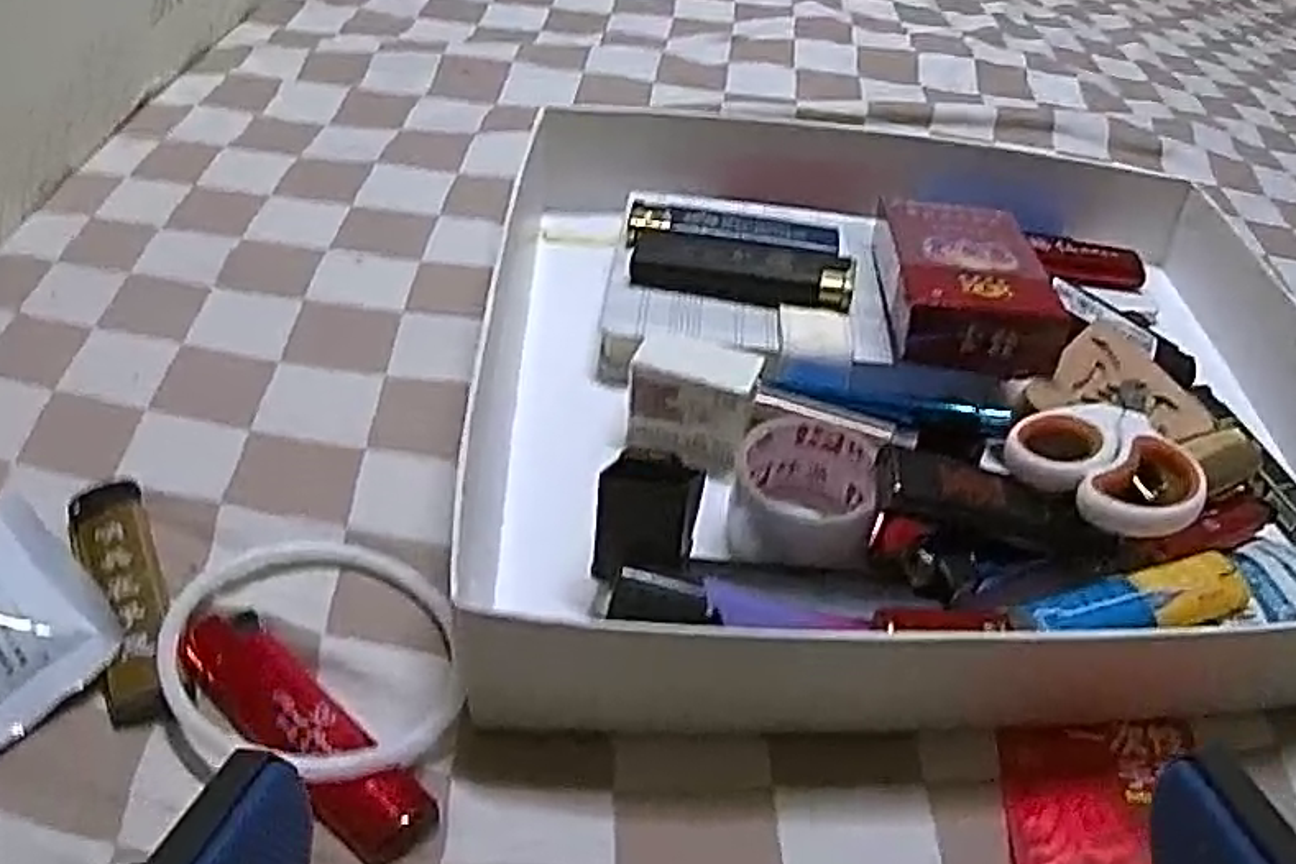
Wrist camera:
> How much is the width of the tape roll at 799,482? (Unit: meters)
around 0.040 meters
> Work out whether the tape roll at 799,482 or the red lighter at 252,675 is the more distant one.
the tape roll
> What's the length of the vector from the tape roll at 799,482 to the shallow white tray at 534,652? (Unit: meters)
around 0.097 meters
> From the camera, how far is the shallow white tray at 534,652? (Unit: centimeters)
around 21.9 centimeters
